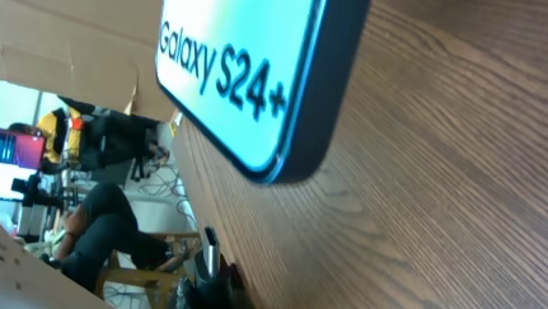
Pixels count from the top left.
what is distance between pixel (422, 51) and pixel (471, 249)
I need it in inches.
My estimate is 6.6 in.

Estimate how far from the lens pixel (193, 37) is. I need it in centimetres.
About 8.8 cm.

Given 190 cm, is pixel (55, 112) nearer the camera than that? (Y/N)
N

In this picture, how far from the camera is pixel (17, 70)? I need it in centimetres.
I'd say 72.7 cm.

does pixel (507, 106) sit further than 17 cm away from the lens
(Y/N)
Y

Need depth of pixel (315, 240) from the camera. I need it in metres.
It's about 0.429 m away.

